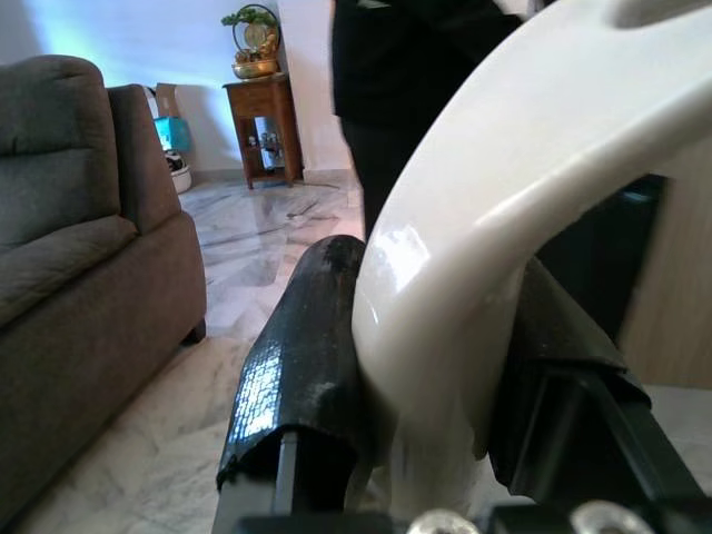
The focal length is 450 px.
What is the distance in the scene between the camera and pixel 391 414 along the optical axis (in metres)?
0.062

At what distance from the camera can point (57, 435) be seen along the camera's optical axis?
954mm

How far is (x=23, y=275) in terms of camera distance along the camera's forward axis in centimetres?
89.5

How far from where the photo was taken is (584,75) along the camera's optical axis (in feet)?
0.206

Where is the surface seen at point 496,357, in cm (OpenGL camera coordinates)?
(1.9, -1.4, -6.3)

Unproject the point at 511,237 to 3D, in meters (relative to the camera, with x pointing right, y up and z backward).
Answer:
(0.022, 0.003, -0.065)

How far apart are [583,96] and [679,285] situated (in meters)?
1.099

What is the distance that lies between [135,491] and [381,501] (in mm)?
1184

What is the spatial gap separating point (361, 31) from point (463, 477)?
0.936 metres

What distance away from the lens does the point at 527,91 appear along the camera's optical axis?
70 millimetres

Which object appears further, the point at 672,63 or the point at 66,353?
the point at 66,353

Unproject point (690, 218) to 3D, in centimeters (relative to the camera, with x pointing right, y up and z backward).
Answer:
(65.5, 7.7, -88.8)

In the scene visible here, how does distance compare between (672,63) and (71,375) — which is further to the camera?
(71,375)

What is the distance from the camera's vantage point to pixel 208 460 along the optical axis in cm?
107.5

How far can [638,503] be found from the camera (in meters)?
0.064

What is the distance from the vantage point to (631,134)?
56 millimetres

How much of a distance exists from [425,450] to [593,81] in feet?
0.185

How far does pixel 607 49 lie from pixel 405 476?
6.7 cm

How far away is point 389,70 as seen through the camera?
89.1 centimetres

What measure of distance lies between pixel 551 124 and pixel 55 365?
1104 millimetres
